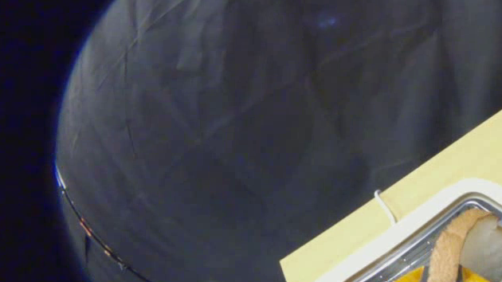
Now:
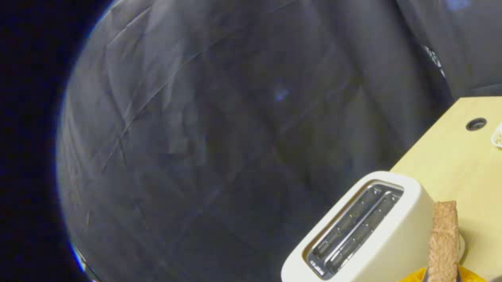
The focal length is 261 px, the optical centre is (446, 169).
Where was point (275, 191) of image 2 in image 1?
[293, 135]
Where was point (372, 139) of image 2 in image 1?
[429, 94]
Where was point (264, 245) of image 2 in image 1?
[265, 191]
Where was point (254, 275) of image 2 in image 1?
[244, 222]
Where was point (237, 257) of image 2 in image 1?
[228, 202]
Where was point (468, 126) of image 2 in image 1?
out of view
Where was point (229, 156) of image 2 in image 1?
[246, 83]
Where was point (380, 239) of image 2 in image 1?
out of view
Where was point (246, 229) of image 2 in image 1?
[247, 172]
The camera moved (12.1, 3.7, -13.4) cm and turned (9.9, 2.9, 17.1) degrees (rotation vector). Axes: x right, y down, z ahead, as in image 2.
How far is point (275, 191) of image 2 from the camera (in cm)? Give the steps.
Same point in image 1: (293, 135)
Lens distortion: too large to triangulate
Depth ≈ 65.8 cm
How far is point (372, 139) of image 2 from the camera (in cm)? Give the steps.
Same point in image 1: (429, 94)
Lens distortion: too large to triangulate
Depth ≈ 82.1 cm
